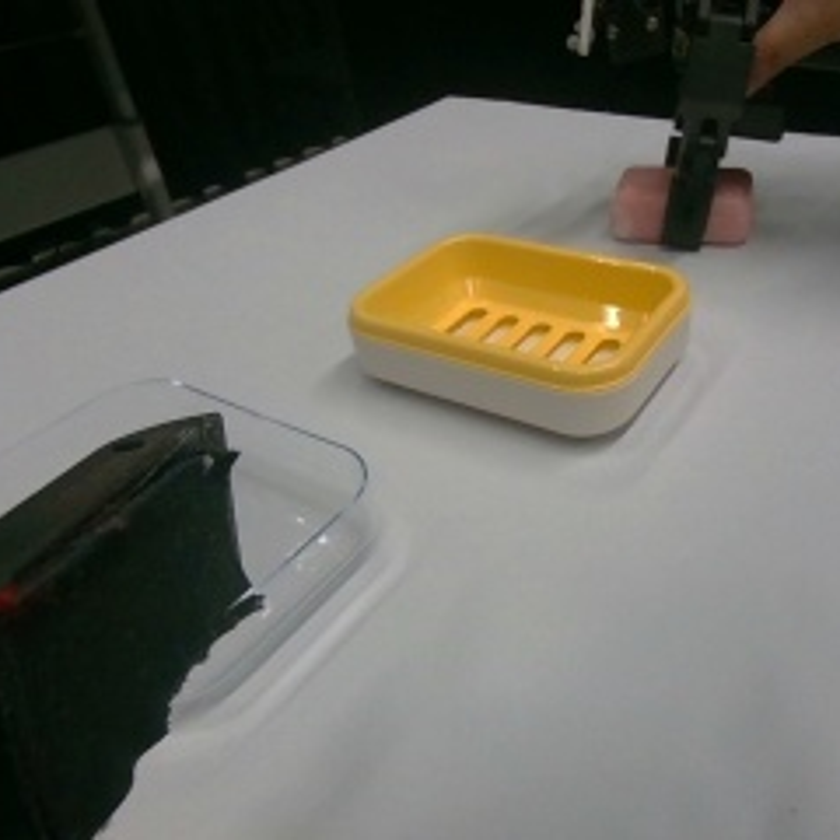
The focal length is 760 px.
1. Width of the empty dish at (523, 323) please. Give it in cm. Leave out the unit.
13.8
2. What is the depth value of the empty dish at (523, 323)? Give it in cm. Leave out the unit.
35.1
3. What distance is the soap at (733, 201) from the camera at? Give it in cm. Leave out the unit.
41.2
